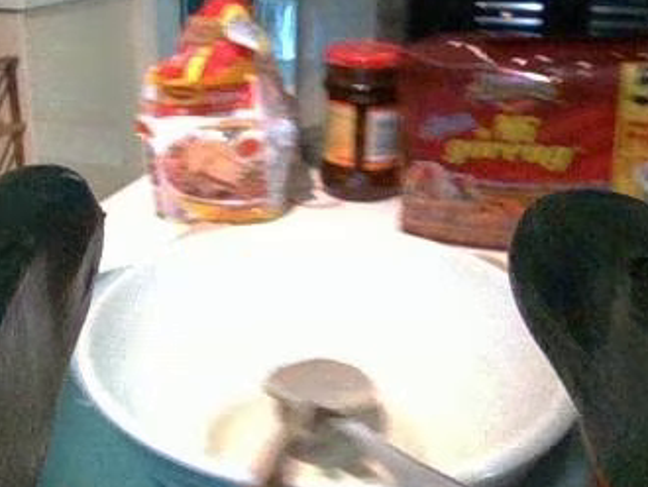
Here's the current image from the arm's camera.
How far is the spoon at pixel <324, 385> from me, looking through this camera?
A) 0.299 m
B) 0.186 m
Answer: A) 0.299 m
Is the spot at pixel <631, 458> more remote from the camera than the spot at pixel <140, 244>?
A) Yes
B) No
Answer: B) No
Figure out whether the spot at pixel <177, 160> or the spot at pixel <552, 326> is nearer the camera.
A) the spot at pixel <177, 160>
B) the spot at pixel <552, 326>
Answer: B) the spot at pixel <552, 326>
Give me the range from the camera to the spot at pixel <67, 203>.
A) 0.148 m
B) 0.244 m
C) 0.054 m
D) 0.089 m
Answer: D) 0.089 m
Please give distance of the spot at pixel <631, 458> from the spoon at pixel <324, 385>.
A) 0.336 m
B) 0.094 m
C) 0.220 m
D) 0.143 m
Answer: C) 0.220 m
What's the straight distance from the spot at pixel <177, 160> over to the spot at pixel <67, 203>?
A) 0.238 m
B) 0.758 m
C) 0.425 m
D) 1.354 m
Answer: C) 0.425 m
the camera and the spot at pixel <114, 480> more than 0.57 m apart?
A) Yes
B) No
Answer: B) No
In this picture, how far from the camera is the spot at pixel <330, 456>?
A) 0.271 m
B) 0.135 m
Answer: A) 0.271 m
